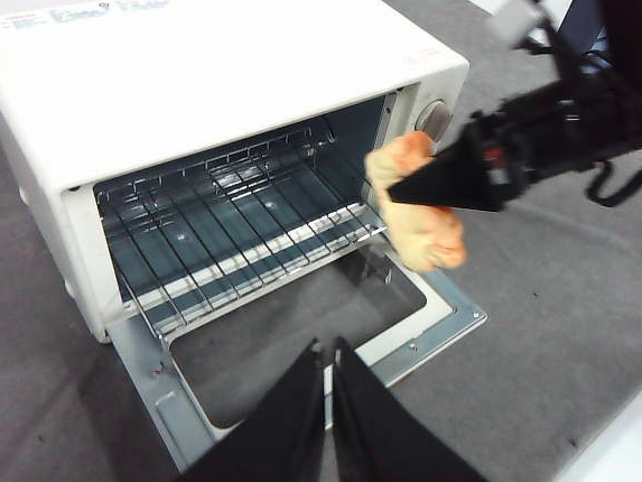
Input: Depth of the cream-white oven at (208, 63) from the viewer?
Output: 15.2 in.
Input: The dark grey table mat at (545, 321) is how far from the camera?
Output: 20.8 in.
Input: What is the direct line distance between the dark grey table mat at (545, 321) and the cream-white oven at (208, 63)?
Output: 16.2 in.
